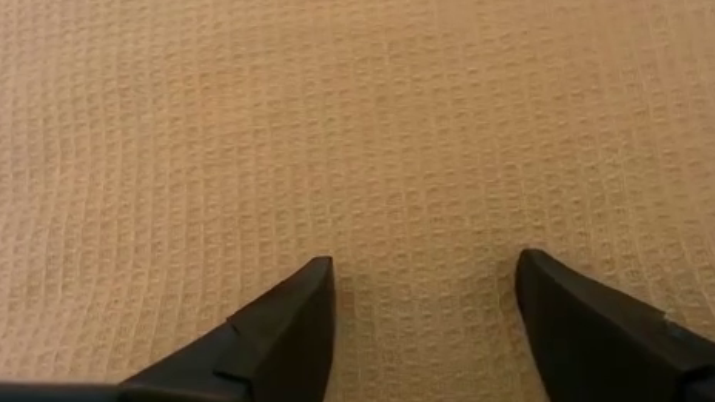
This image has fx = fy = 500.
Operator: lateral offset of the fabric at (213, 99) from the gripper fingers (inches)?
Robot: 2.2 left
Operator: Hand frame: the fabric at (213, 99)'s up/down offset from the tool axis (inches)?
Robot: 1.4 up
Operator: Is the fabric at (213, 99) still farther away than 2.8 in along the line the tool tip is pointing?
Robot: nope
